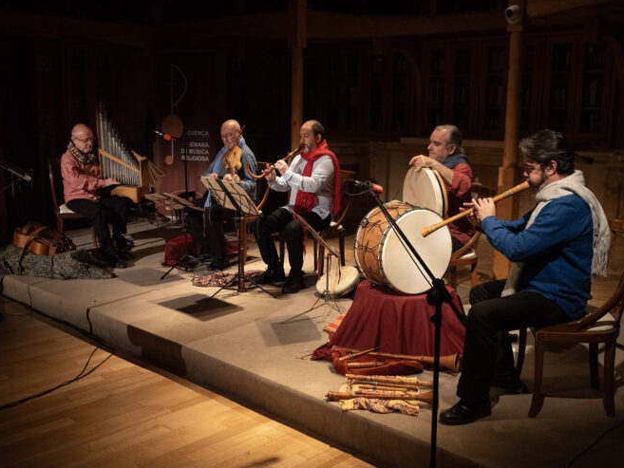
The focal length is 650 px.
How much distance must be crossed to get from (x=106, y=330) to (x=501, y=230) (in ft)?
9.80

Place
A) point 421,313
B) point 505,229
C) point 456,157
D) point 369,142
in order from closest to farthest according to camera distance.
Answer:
point 505,229 → point 421,313 → point 456,157 → point 369,142

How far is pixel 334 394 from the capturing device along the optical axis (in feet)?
10.5

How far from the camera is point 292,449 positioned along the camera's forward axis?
10.3 ft

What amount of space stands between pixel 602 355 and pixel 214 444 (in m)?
2.30

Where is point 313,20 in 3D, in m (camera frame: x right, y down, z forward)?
(0.02, -2.24, 6.82)

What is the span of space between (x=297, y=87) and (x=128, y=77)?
2.91 meters

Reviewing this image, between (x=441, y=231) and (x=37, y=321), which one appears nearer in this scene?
(x=441, y=231)

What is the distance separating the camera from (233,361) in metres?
3.76

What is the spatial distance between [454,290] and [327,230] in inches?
62.8

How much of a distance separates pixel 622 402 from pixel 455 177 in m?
1.72

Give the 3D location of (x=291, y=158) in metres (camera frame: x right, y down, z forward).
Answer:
(-0.17, -0.61, 5.25)

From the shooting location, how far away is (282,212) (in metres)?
5.30

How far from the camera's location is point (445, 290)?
241cm

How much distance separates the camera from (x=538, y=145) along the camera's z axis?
9.60 ft

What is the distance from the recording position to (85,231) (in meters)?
7.69

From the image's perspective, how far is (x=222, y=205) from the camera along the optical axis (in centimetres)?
517

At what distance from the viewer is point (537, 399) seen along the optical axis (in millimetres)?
3000

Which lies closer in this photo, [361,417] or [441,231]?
[361,417]

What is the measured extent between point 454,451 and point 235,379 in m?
1.44

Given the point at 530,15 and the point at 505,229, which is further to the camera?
the point at 530,15

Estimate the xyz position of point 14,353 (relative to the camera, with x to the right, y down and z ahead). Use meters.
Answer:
(-1.99, 0.80, 4.37)

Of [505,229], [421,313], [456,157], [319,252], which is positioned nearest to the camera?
[505,229]
